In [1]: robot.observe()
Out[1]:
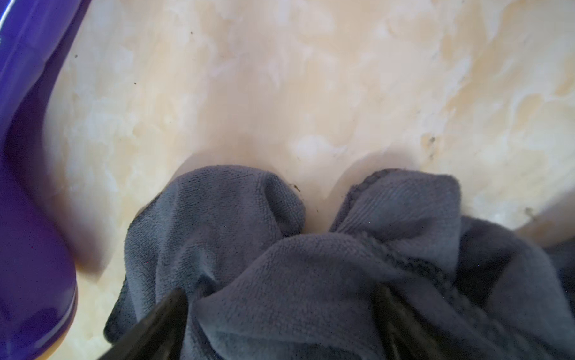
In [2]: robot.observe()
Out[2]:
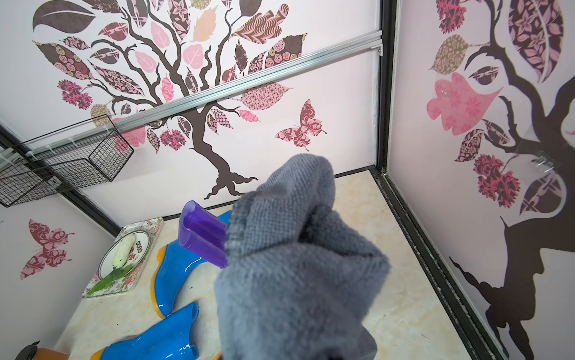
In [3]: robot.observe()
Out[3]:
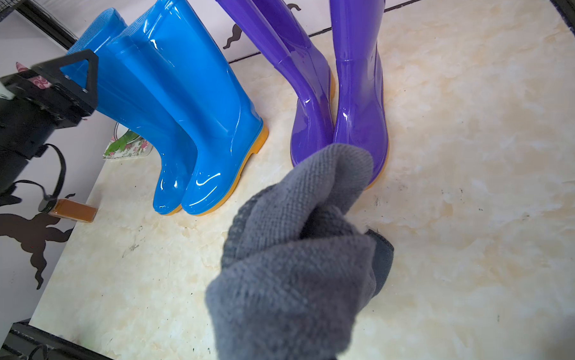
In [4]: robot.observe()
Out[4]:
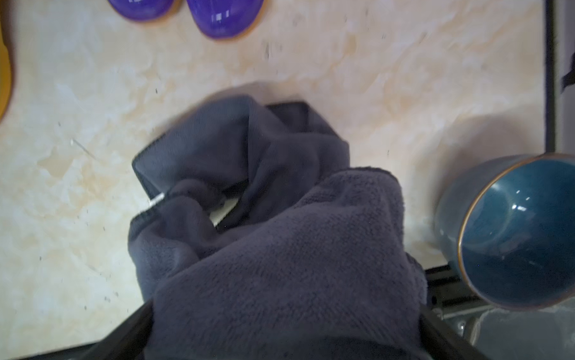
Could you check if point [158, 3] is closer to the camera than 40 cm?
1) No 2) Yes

2

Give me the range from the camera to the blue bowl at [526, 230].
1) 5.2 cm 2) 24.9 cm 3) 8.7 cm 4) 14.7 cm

2

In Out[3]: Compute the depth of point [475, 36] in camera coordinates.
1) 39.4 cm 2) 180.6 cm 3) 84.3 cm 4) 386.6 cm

1

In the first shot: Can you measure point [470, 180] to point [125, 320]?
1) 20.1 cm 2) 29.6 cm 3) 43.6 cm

1

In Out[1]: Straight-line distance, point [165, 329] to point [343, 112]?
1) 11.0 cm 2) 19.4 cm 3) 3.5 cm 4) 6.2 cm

1

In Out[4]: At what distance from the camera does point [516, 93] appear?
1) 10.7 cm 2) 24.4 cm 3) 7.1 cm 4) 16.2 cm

2

